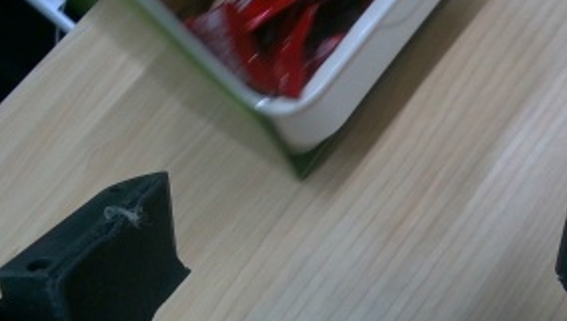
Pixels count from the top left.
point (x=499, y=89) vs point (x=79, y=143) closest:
point (x=499, y=89)
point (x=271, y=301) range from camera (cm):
17.2
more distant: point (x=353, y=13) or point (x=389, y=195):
point (x=389, y=195)
